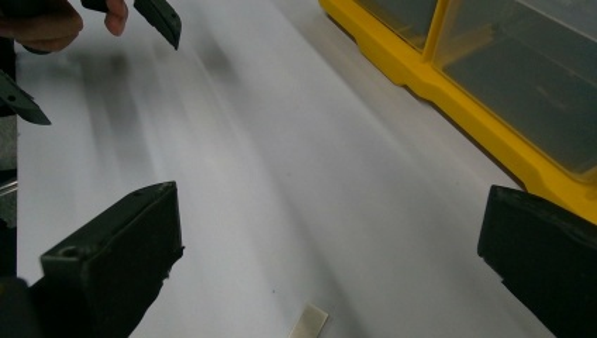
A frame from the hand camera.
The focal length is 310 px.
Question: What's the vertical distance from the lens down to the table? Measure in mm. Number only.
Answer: 172

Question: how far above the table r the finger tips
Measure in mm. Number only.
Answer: 74

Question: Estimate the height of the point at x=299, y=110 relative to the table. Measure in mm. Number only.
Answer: 0

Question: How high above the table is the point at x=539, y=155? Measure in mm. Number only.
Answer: 25

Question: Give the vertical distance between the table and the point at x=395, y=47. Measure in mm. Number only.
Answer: 26

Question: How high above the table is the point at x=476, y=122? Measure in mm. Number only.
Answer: 20

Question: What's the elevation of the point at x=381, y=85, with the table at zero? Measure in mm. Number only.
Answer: 0

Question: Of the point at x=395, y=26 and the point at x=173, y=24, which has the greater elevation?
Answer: point at x=173, y=24

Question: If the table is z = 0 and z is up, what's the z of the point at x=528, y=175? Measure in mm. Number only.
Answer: 17

